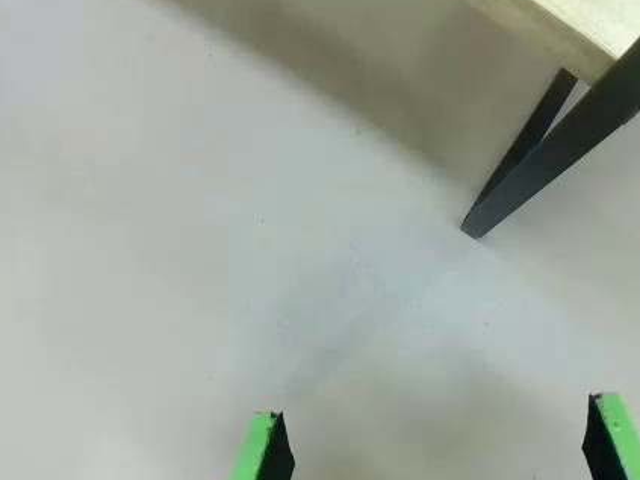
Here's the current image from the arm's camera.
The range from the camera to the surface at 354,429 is 257 millimeters.
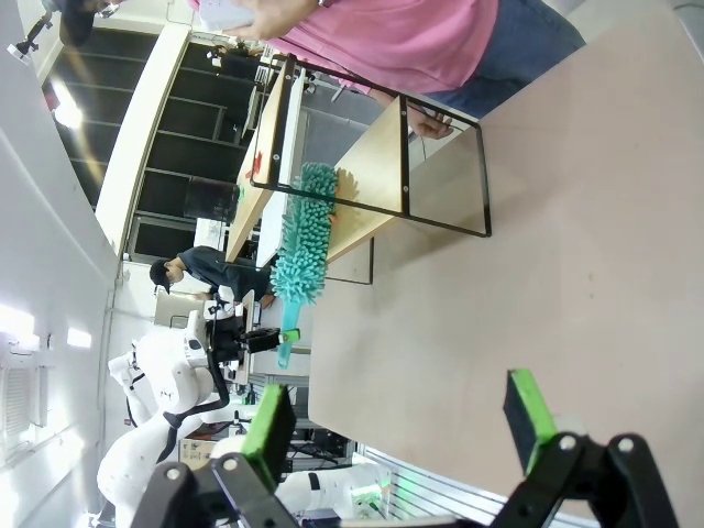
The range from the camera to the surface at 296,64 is 472 millimeters.
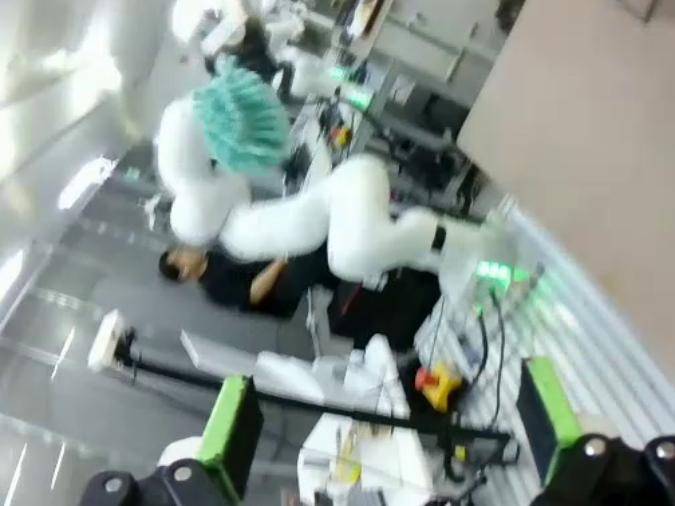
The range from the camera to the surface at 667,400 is 564 millimeters.
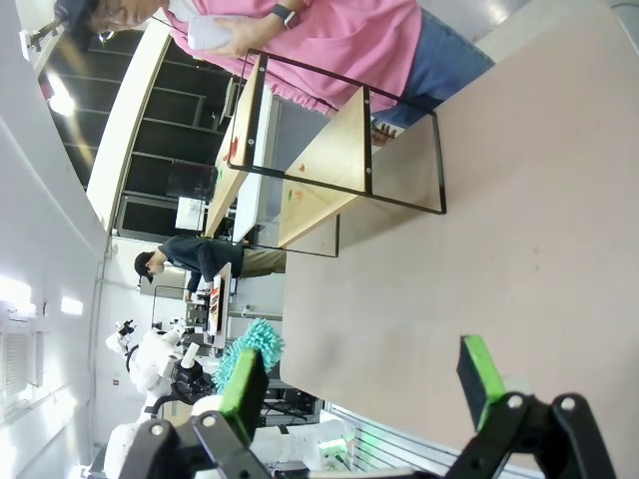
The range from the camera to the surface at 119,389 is 3772 millimeters.
